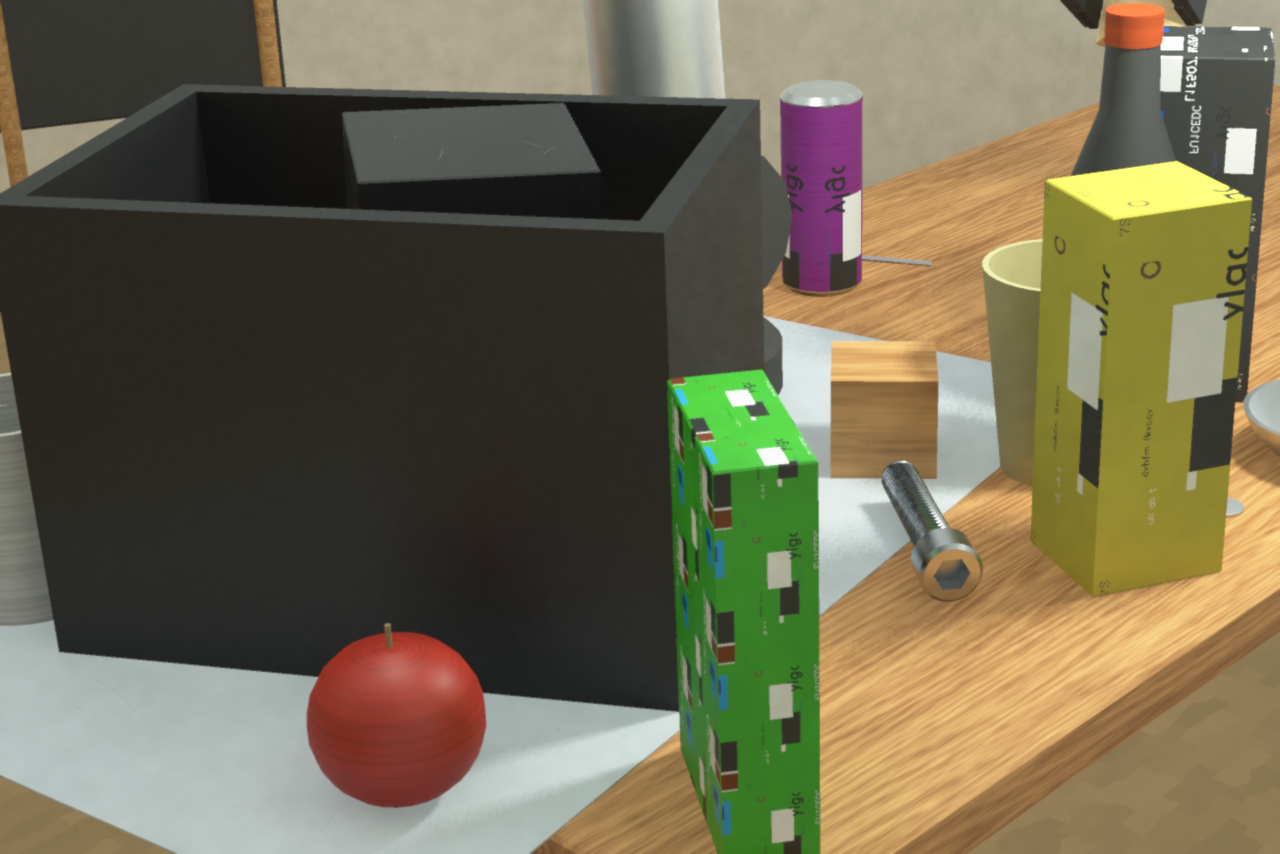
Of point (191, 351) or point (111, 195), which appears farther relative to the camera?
point (111, 195)

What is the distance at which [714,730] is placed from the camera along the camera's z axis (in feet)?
2.623

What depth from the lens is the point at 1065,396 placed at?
0.995m

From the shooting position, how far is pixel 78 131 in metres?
4.090

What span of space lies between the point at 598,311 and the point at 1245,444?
18.25 inches

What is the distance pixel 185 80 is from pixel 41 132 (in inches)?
43.16

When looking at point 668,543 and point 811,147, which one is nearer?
point 668,543

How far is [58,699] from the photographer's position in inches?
37.45

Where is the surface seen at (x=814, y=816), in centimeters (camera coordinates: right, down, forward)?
(6.7, 15.0, 81.0)

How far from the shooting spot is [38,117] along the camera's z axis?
3.043 meters

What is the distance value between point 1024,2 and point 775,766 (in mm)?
4055

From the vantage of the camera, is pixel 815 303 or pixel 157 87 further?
pixel 157 87

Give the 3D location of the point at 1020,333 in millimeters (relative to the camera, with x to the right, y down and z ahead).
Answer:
(194, -48, 1074)

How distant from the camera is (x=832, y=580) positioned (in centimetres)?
102.6

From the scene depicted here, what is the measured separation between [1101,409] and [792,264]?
1.472 feet

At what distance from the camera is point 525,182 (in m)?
0.910

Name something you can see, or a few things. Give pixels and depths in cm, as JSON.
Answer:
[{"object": "box", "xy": [746, 611], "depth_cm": 76.9}, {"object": "bolt", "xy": [934, 543], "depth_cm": 99.4}]

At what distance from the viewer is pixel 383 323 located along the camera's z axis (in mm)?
879
